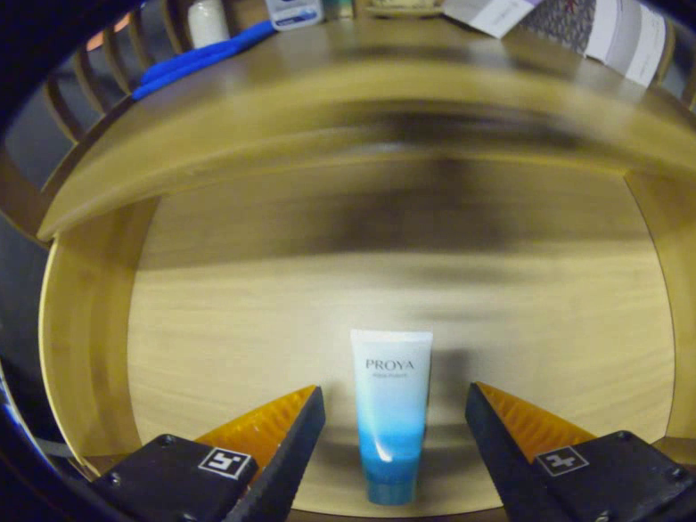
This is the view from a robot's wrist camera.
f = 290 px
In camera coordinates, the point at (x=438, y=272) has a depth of 16.8 centimetres.
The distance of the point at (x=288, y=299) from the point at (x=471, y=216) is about 13.6 centimetres.
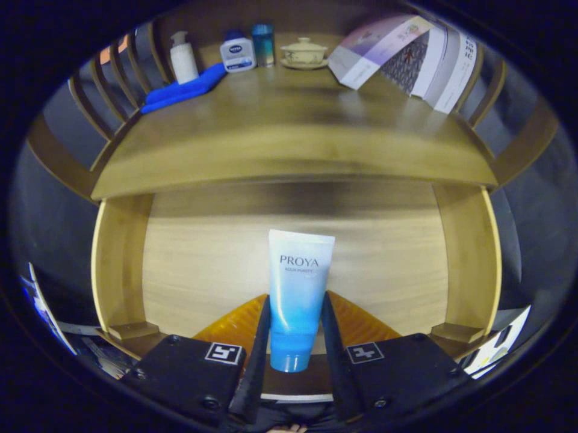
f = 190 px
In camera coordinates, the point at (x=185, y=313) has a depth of 20.1 centimetres.
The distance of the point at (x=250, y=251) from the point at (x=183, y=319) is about 15.2 centimetres.
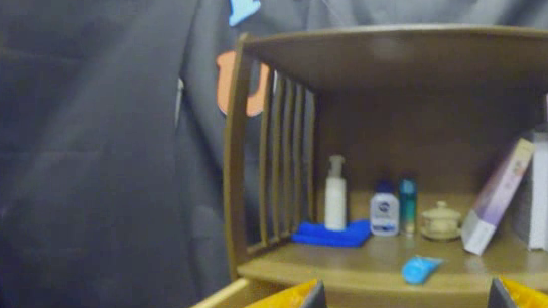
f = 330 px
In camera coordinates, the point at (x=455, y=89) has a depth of 60.6 centimetres.
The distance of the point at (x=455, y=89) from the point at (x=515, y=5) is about 73.9 centimetres.
